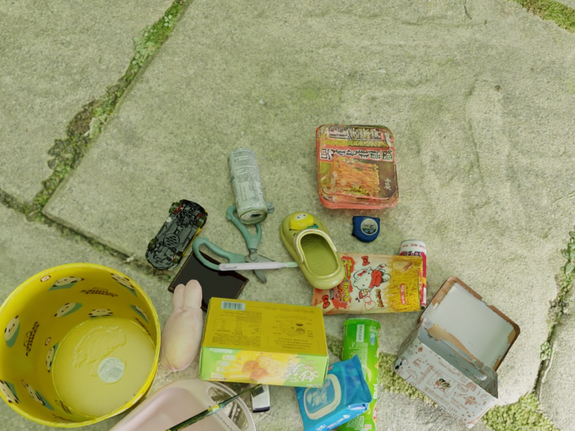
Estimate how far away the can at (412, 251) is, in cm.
119.5
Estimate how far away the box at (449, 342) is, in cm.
114.0
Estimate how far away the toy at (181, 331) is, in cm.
106.7
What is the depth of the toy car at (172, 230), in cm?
115.6
